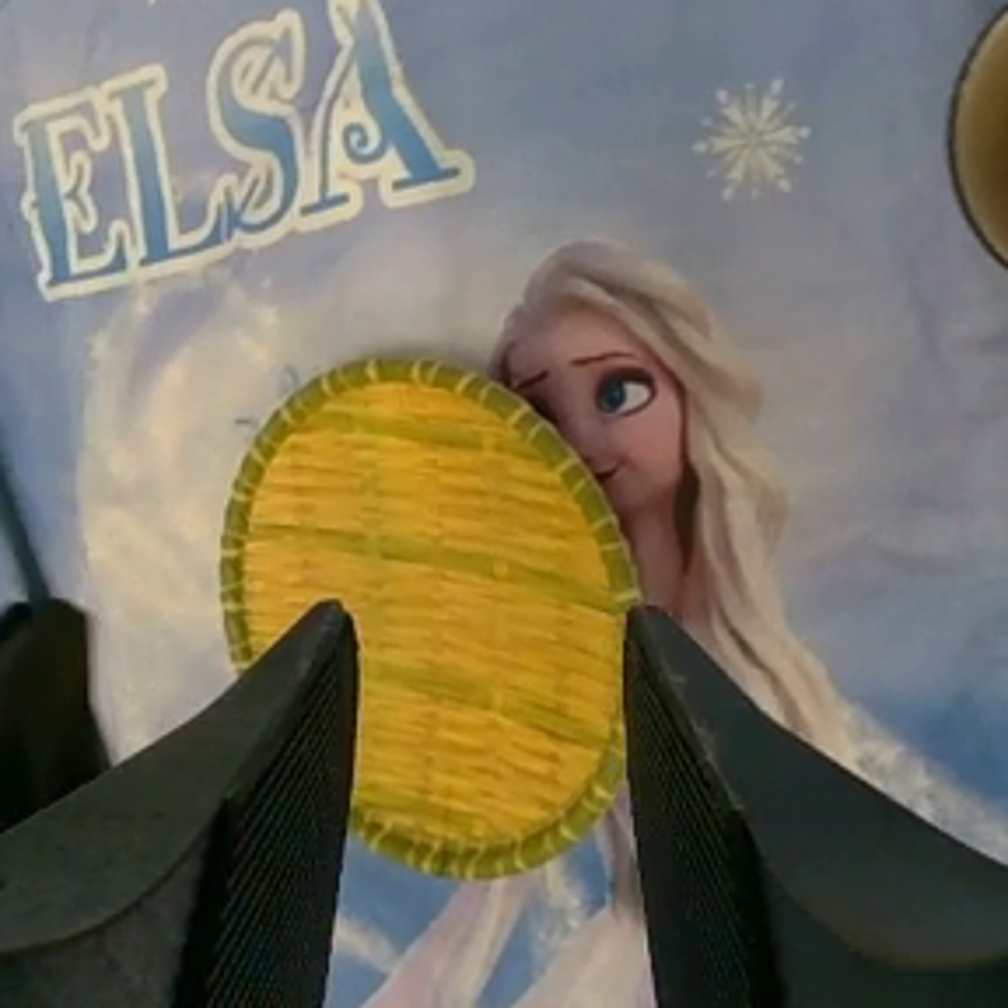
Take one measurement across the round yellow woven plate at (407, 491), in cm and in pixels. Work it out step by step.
Actual span: about 17.6 cm
Edge pixels: (290, 396), (594, 825)
Apparent span = sqrt((594 - 290)^2 + (825 - 396)^2) = 526 px
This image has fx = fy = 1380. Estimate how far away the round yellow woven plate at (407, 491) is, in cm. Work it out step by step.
Depth = focal length * actual span / apparent span = 1380 * 17.6 / 526 = 46.2 cm
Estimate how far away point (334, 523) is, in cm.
48.5
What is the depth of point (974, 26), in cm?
34.2
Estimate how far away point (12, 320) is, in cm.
58.7
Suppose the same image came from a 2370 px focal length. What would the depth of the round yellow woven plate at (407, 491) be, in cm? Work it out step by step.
Depth = focal length * actual span / apparent span = 2370 * 17.6 / 526 = 79.3 cm
